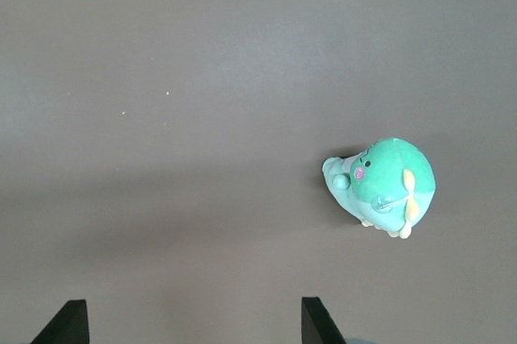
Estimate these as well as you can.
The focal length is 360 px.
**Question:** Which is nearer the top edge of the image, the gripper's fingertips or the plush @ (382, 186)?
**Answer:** The plush @ (382, 186)

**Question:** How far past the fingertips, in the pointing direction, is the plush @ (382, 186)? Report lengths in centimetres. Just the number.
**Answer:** 29.7

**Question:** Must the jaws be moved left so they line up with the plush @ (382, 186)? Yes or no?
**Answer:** No

